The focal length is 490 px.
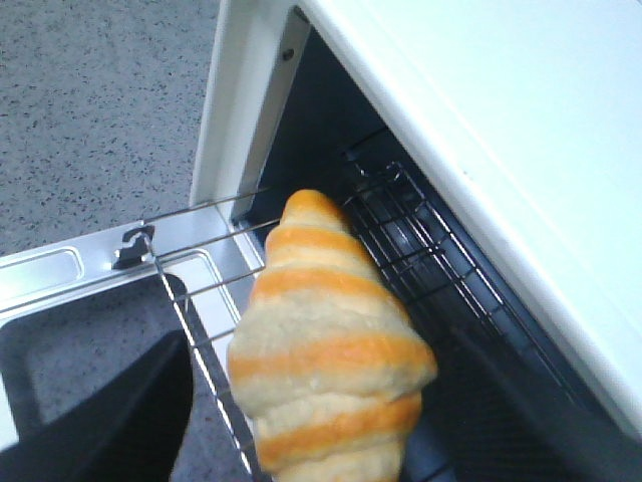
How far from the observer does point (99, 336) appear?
0.265 meters

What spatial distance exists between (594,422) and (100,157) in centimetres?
36.7

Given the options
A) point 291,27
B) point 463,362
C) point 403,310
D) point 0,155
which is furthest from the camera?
point 0,155

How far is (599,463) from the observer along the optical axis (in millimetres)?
73

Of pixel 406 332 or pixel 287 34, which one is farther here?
pixel 287 34

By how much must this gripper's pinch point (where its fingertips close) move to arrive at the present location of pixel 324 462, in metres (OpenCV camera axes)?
(-0.001, 0.007, -0.034)

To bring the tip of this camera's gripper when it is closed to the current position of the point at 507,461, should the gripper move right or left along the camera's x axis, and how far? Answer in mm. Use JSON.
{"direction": "right", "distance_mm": 32}

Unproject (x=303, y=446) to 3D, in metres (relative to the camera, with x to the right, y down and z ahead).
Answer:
(-0.003, 0.030, 0.069)

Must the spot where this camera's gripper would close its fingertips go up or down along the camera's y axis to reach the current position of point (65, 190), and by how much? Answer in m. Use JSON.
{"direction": "up", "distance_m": 0.060}

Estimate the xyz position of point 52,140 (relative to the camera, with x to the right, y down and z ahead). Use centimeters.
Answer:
(-20.1, -6.7, 36.6)

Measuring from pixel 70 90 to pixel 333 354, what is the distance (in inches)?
15.12

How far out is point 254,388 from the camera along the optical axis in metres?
0.123

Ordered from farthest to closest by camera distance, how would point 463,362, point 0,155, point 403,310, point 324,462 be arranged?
1. point 0,155
2. point 403,310
3. point 463,362
4. point 324,462

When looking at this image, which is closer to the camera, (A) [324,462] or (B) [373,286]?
(A) [324,462]

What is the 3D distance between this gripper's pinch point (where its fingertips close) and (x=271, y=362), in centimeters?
1.4

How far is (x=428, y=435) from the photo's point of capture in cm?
17.6

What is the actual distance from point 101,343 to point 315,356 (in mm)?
202

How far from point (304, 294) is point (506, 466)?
0.062 m

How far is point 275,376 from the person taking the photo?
0.114 meters

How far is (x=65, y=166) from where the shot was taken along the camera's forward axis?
355 mm

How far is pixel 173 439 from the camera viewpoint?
99mm

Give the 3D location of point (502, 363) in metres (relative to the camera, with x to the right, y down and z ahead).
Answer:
(0.035, 0.026, 0.096)

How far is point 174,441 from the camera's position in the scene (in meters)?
0.099

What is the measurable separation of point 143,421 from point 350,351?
4.0 centimetres

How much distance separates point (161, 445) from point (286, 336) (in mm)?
36

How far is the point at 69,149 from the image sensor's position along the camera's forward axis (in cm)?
36.6
